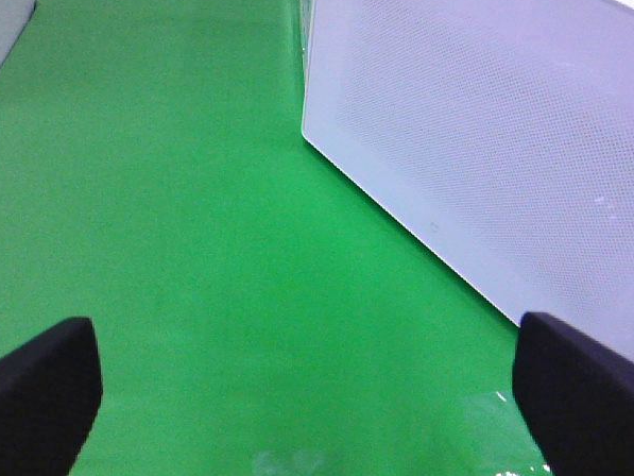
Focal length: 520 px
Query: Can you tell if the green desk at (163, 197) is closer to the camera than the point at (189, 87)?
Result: Yes
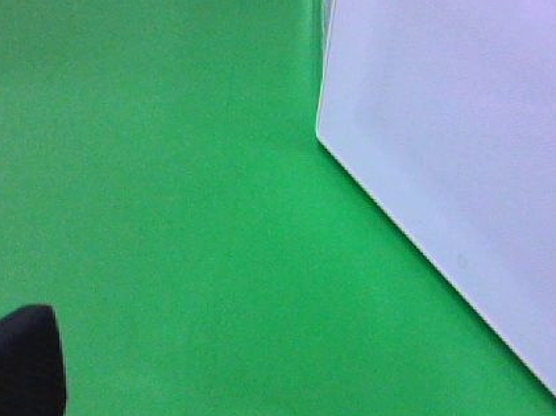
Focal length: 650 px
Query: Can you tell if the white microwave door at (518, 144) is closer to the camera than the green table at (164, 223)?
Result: Yes
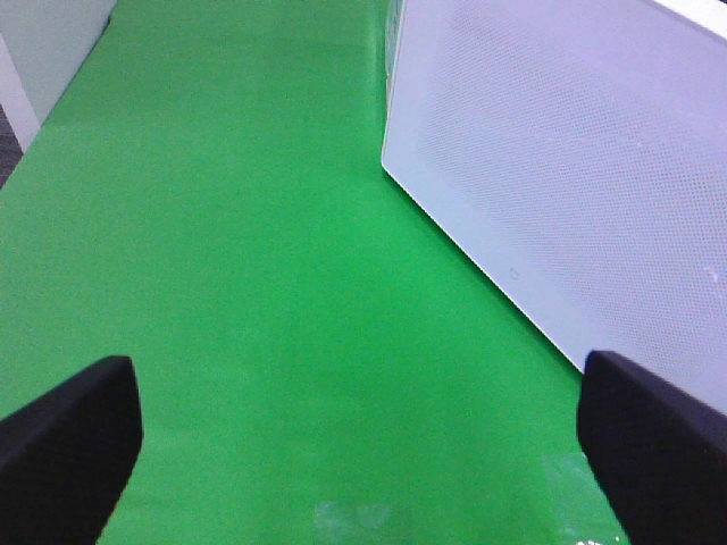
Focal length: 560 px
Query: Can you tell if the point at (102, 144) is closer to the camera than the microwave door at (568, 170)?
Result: No
